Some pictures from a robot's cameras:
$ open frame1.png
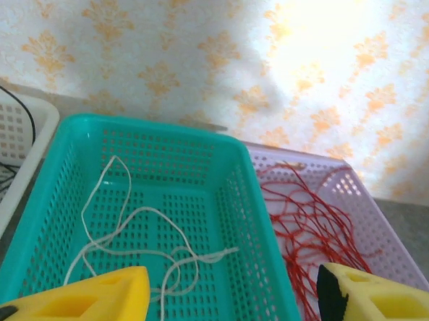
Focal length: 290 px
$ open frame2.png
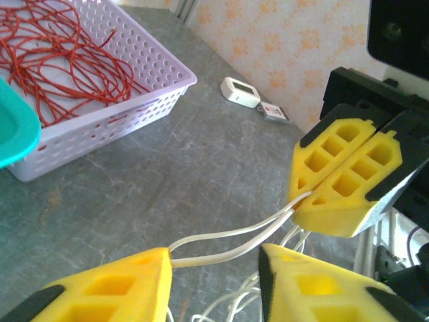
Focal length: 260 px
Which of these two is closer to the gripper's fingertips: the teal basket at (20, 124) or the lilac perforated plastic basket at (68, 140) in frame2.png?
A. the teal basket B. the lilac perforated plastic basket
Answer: A
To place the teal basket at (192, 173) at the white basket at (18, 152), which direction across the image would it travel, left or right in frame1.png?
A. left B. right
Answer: A
